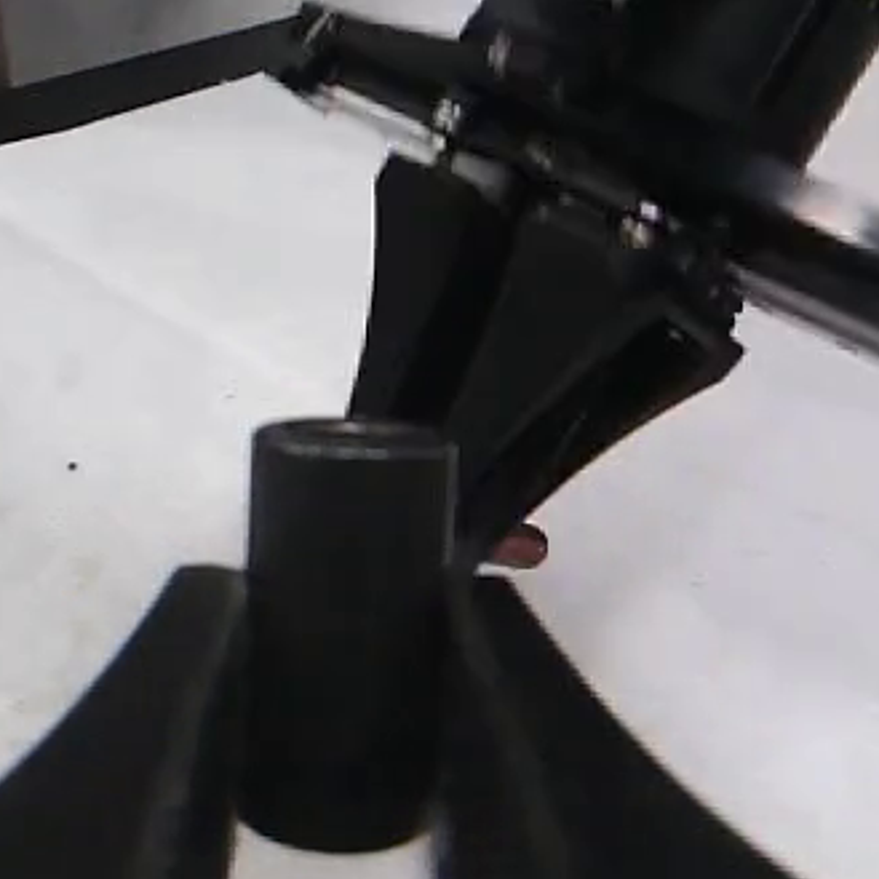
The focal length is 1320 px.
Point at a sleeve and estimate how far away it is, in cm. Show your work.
Location: (354, 589)
Opposite edges: (339, 853), (356, 421)
Size in the image = √((356 − 339)² + (853 − 421)²) = 432 px
Real size ≈ 3.6 cm
Distance from the camera = focal length × real size ÷ size in the image = 1320 × 3.6 ÷ 432 = 11.0 cm
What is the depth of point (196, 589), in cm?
11.0
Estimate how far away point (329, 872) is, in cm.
36.7
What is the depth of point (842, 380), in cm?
64.9
